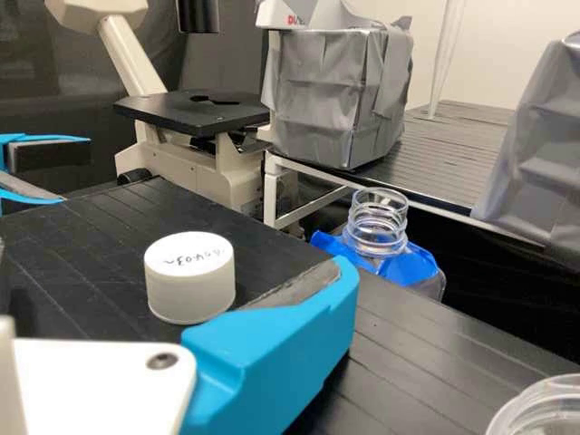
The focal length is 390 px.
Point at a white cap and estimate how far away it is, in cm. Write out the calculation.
Location: (190, 275)
Edge pixels: (146, 281), (234, 275)
Apparent size = √((234 - 146)² + (281 - 275)²) = 88 px
Real size ≈ 3.7 cm
Depth = focal length × real size / apparent size = 390 × 3.7 / 88 = 16.4 cm
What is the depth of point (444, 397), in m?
0.140
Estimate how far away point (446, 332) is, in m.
0.170
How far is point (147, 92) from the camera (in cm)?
55.8
